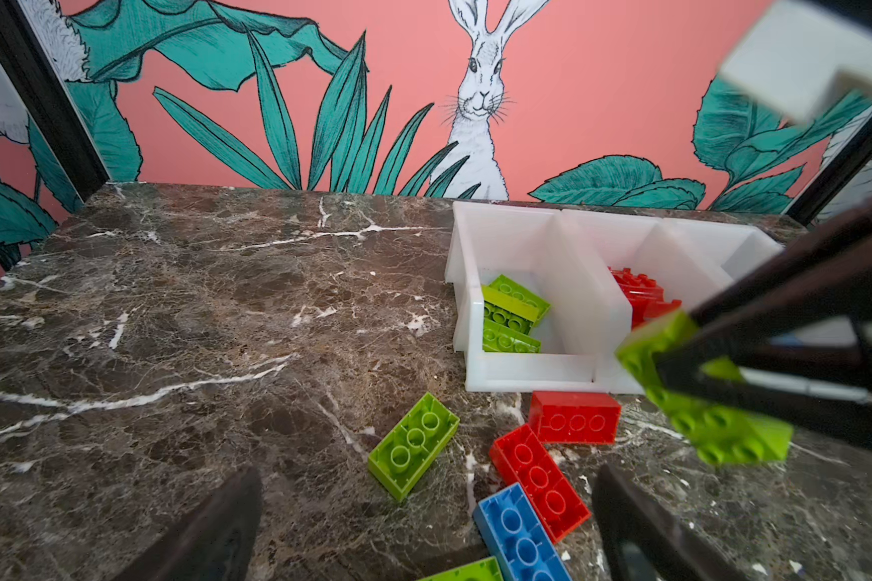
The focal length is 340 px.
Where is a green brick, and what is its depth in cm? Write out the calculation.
Location: (408, 450)
Endpoints: (381, 482), (447, 409)
Span in pixels = sqrt((447 - 381)^2 + (482 - 409)^2) = 98 px
Physical span: about 6.6 cm
Depth = focal length * physical span / span in pixels = 340 * 6.6 / 98 = 22.9 cm
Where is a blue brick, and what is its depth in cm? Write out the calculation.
Location: (511, 529)
Endpoints: (500, 568), (550, 541)
Span in pixels = sqrt((550 - 500)^2 + (568 - 541)^2) = 57 px
Physical span: about 3.5 cm
Depth = focal length * physical span / span in pixels = 340 * 3.5 / 57 = 20.9 cm
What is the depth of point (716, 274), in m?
0.32
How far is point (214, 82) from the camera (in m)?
0.43
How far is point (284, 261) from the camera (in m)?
0.39
